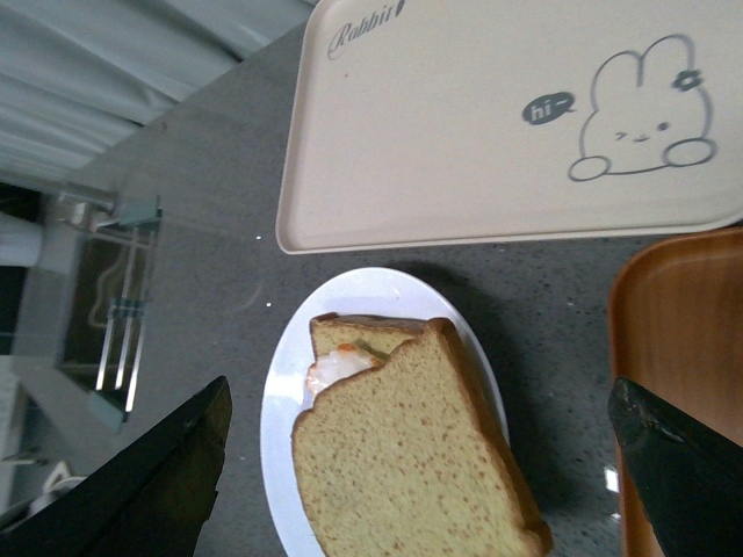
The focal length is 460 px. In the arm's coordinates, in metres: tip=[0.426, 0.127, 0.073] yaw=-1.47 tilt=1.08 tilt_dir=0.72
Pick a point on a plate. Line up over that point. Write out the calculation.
Plate: pixel (281, 396)
Going straight down, the gripper lands at: (659, 405)
Error right in the picture ≈ -0.271 m
Error up in the picture ≈ 0.009 m
Picture right, in the arm's axes = (cos(yaw), sin(yaw)) = (cos(-1.47), sin(-1.47)) = (0.101, -0.995)
Picture up, in the arm's axes = (-sin(yaw), cos(yaw)) = (0.995, 0.101)
Move = error right · picture right + error up · picture up = -0.271 · (0.101, -0.995) + 0.009 · (0.995, 0.101) = (-0.018, 0.271) m
New position = tip + move = (0.426, 0.127) + (-0.018, 0.271) = (0.408, 0.398) m
Distance to move = √((-0.018)² + 0.271²) = 0.272 m
Lined up to begin with (within 0.02 m)? 0.272 ≥ 0.02, so no
